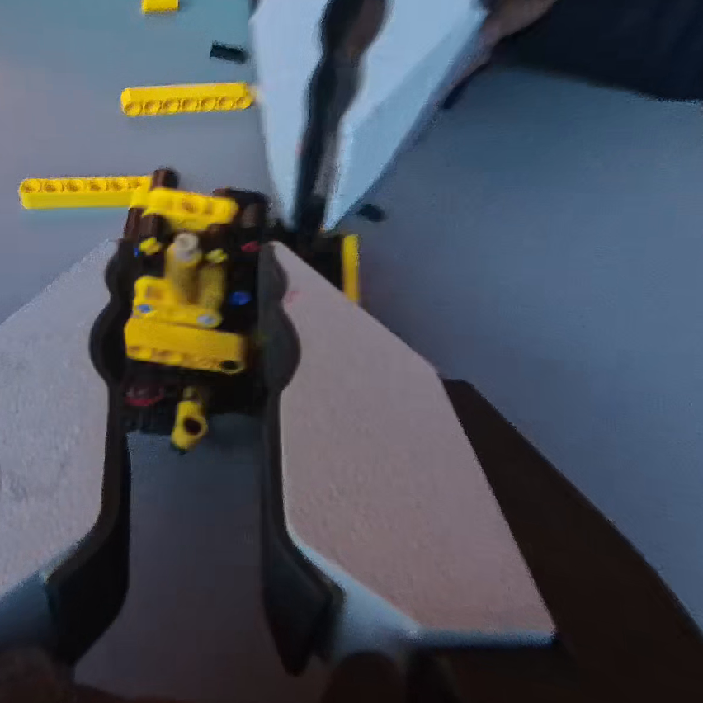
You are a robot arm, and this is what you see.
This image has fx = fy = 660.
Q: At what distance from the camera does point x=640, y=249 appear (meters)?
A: 0.295 m
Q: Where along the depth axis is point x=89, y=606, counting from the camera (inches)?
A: 2.7 in
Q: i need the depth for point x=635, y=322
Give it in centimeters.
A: 27.2 cm
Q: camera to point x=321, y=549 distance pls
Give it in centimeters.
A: 7.3 cm
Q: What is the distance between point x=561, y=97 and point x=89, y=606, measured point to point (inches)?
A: 13.1 in
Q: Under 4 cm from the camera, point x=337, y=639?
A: no
